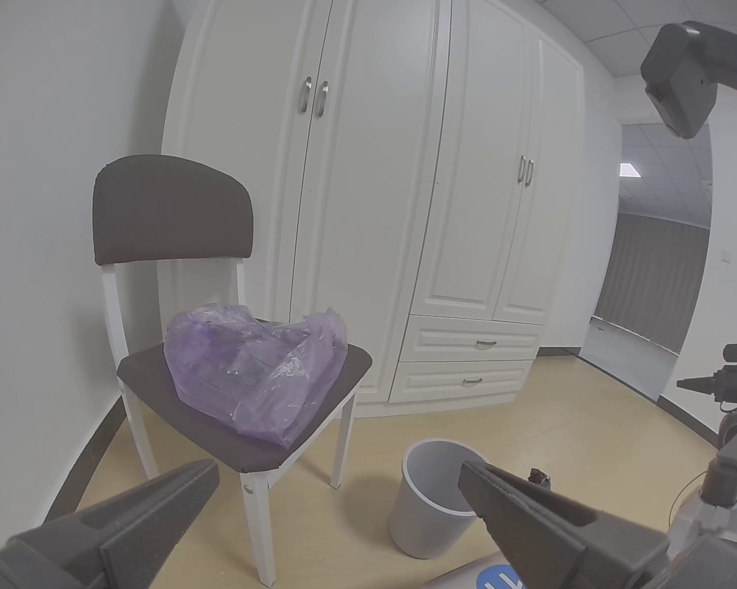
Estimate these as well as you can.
In terms of distance from the camera, does pixel (x=554, y=139) exceed pixel (x=396, y=454)? True or false?
Answer:
True
Camera distance of pixel (x=264, y=535)? Use centimeters. A rough figure will do.
Answer:
Somewhere near 28 cm.
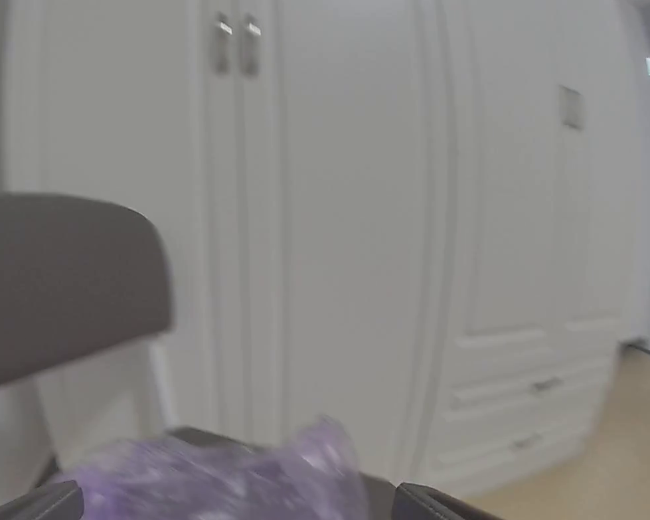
In terms of distance from the camera, does pixel (x=6, y=210) exceed pixel (x=168, y=234)? True or false?
Answer:
False
Camera distance of pixel (x=18, y=515)? Use centimeters. A rough figure will do.
Answer:
Somewhere near 4 cm.
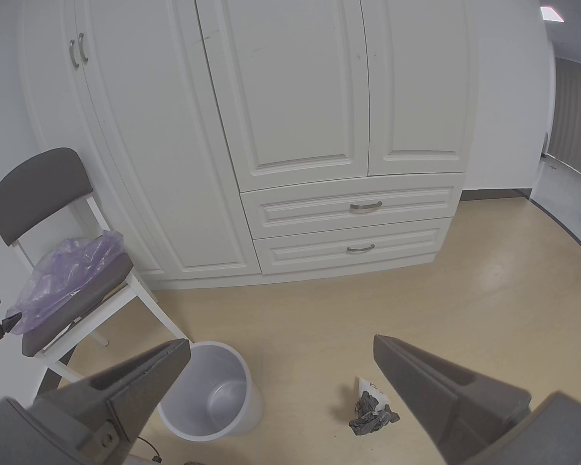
In terms of distance from the camera, does pixel (x=265, y=156) exceed pixel (x=363, y=299)? True or false?
Answer:
False
Camera distance of pixel (x=268, y=126)? Use centimeters. A rough figure will do.
Answer:
Somewhere near 49 cm.
